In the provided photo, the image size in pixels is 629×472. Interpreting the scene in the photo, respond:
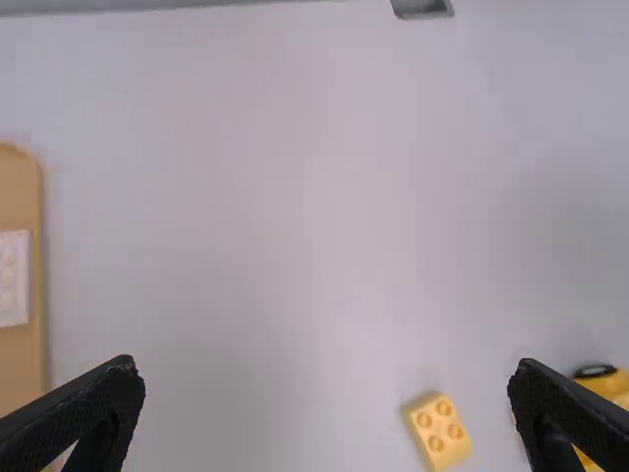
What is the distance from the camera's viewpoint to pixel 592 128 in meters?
0.381

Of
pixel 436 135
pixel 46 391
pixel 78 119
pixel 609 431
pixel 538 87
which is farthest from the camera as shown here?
pixel 538 87

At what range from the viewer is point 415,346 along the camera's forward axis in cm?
29.2

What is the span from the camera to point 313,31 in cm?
36.7

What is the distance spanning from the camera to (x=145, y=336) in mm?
266

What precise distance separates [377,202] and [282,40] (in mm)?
180

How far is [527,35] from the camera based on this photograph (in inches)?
16.01

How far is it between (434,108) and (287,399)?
284 mm

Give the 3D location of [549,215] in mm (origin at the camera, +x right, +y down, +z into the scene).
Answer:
(204, -22, 343)

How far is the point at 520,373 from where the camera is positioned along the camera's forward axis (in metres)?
0.091

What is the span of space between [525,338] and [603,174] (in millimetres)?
189

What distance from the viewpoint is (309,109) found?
13.38 inches

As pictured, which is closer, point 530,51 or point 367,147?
point 367,147

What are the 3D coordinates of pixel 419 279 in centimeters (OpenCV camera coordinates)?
(7.7, 3.2, 30.7)

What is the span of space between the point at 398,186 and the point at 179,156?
7.22 inches

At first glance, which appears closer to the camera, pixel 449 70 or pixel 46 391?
pixel 46 391

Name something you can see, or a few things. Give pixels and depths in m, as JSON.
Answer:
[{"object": "yellow block", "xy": [437, 431], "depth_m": 0.258}]

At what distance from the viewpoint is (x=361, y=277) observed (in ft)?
0.988
